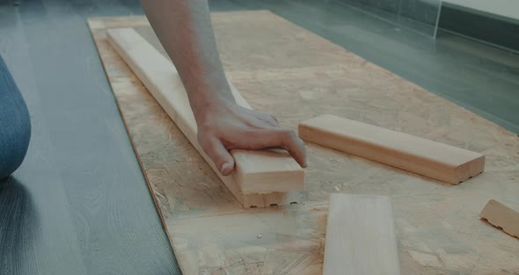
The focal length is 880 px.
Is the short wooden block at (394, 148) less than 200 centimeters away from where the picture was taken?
yes
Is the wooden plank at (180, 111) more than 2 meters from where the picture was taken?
no
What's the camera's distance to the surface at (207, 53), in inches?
around 41.4 inches
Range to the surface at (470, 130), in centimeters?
around 124.7 centimeters
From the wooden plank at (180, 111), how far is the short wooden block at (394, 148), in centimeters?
around 29.8 centimeters
